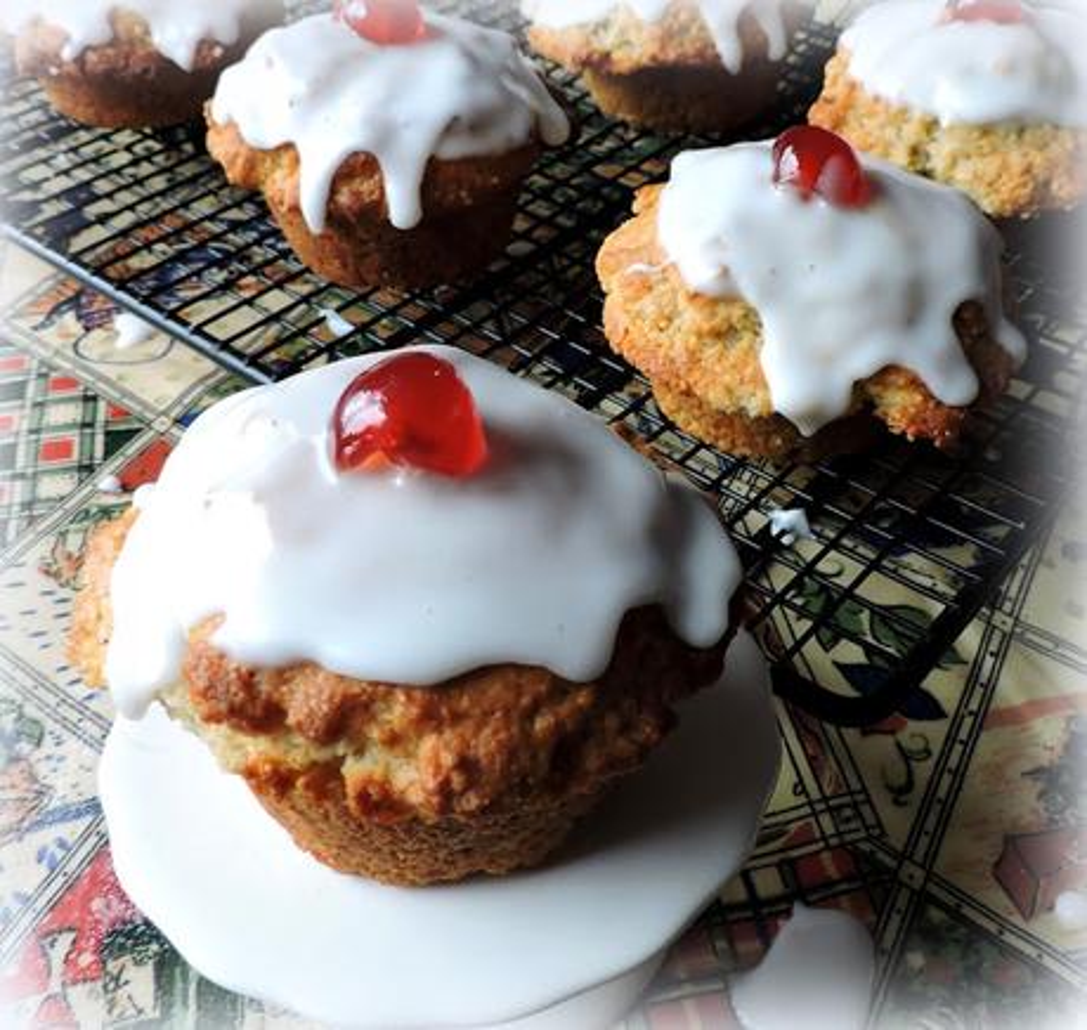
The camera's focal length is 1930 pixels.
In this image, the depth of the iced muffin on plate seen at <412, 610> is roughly 24.1cm.
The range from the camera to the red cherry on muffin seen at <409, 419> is 24.8cm.
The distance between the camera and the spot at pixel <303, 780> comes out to 24.4cm.
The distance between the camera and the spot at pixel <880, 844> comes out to 29.8cm.
